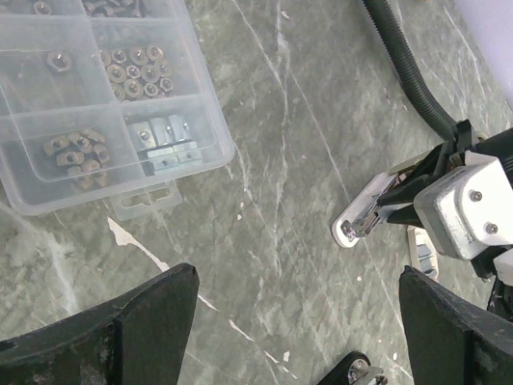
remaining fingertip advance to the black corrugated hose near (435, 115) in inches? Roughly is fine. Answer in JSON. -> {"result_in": 14}
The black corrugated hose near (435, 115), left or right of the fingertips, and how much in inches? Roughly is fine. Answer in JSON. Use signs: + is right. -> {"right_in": 6}
